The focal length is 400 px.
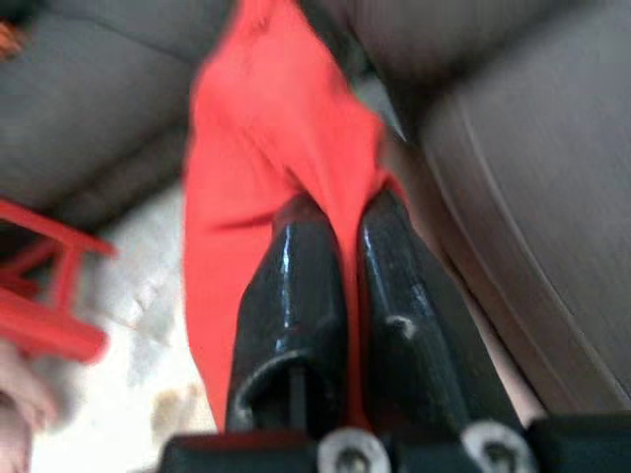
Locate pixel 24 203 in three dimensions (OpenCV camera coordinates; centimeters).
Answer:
(-64.9, -6.2, 88.4)

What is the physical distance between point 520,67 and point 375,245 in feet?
0.595

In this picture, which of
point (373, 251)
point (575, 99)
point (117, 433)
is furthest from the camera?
point (117, 433)

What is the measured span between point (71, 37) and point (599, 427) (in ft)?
3.202

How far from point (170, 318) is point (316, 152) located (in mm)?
818

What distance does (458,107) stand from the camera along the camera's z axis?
216mm

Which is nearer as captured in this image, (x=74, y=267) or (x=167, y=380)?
(x=167, y=380)

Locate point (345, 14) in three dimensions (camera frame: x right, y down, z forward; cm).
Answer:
(1.7, -11.6, 21.1)

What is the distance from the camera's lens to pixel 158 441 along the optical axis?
688mm

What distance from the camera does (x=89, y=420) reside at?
78.9 cm

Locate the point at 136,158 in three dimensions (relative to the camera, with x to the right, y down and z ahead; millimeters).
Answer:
(-400, -165, 893)

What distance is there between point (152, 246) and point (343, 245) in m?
0.988

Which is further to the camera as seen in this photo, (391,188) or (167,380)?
(167,380)

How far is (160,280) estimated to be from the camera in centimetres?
89.0

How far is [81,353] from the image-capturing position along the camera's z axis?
32.91 inches

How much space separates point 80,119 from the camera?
2.638ft

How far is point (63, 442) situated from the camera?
78.9cm

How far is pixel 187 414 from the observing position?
26.73 inches

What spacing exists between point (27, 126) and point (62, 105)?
0.090 metres

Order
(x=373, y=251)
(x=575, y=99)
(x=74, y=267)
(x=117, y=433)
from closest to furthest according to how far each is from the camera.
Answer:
1. (x=373, y=251)
2. (x=575, y=99)
3. (x=117, y=433)
4. (x=74, y=267)

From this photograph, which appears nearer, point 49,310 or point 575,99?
point 575,99

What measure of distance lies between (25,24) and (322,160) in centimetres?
120.3

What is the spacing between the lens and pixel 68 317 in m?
0.833
